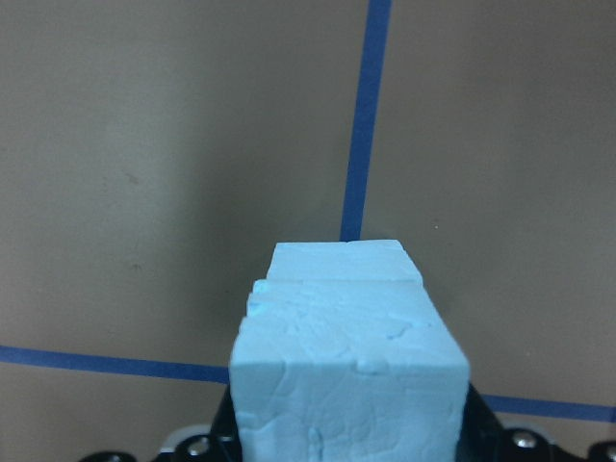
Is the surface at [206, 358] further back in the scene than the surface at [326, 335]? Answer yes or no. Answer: yes
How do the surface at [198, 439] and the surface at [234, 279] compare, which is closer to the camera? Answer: the surface at [198, 439]
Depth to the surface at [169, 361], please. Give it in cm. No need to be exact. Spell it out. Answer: twenty-four centimetres
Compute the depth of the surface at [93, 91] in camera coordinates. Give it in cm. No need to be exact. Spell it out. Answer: twenty-one centimetres
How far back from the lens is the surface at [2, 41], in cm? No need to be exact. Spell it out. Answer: twenty centimetres
